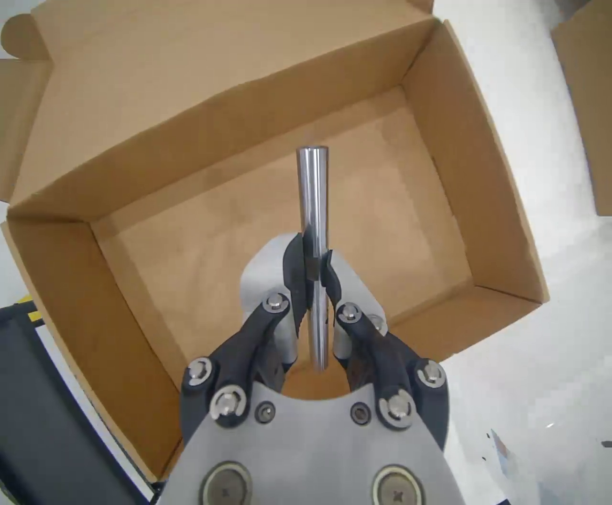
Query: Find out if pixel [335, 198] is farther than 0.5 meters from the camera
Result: no
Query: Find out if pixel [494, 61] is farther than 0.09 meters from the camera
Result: yes
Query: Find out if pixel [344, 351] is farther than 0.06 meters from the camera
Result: yes
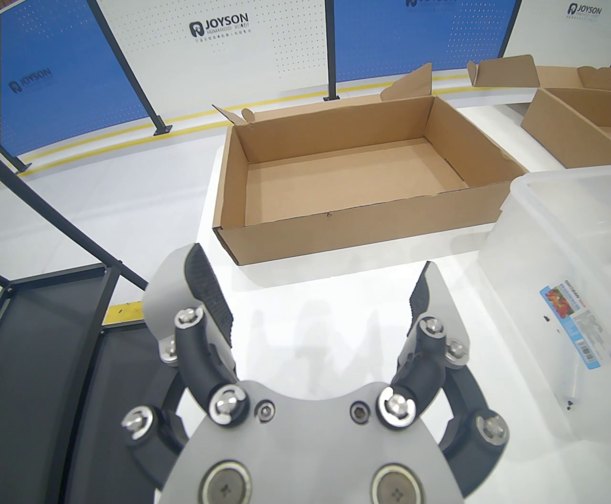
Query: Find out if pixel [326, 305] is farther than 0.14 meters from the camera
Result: yes
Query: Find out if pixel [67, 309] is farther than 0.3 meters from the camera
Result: yes
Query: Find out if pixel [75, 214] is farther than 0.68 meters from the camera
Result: yes
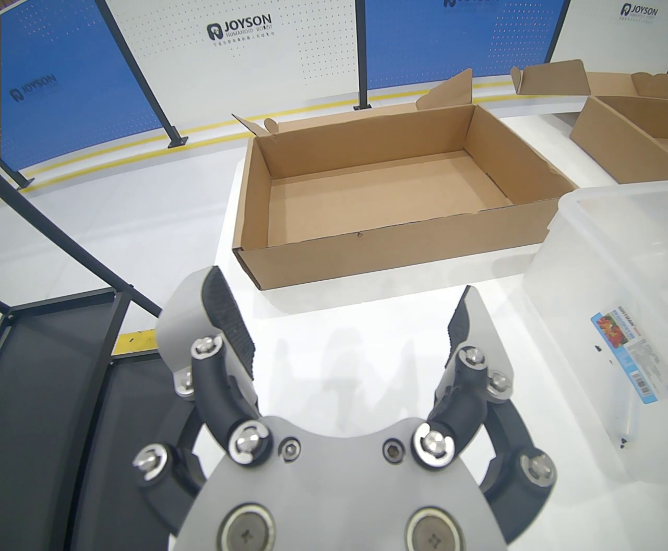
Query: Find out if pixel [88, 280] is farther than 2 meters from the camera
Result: no
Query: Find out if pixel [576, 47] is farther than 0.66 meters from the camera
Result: yes
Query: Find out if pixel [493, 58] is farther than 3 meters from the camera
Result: no
